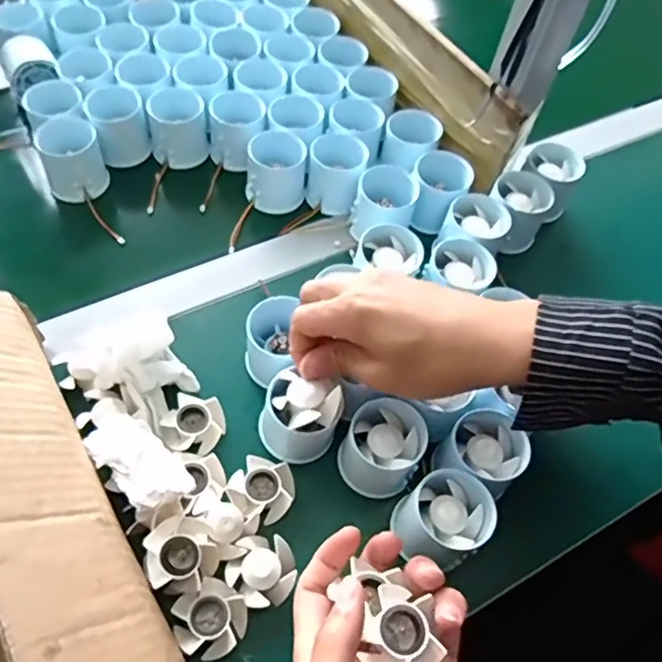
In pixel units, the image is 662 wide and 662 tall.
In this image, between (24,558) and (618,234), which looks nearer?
(24,558)

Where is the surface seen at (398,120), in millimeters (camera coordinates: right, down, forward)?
(64, -200, 588)

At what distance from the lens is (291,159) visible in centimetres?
56.5

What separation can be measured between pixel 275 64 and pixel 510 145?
0.251 metres

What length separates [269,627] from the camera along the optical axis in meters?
0.367

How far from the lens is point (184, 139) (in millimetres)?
581

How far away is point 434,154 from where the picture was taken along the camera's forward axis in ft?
1.831

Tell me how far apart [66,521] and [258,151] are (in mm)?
381

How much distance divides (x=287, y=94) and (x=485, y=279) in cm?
27.6

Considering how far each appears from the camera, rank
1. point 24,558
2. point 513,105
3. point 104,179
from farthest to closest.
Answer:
point 104,179, point 513,105, point 24,558

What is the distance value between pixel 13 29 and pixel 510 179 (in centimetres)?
51.7

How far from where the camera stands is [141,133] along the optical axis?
1.885ft

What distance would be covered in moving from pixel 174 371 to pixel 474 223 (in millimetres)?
284

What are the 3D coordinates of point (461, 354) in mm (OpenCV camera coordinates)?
(71, 13, 335)

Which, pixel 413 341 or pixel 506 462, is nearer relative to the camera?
pixel 413 341

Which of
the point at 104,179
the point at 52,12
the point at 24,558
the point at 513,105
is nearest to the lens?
the point at 24,558

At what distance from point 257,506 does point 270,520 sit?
1.7cm

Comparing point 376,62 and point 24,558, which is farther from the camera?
point 376,62

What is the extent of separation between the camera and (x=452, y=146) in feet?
1.923

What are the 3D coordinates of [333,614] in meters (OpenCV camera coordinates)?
(0.001, 0.135, 0.281)

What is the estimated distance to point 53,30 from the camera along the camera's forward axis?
62.0 cm

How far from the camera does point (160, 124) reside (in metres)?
0.569

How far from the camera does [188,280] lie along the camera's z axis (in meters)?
0.512
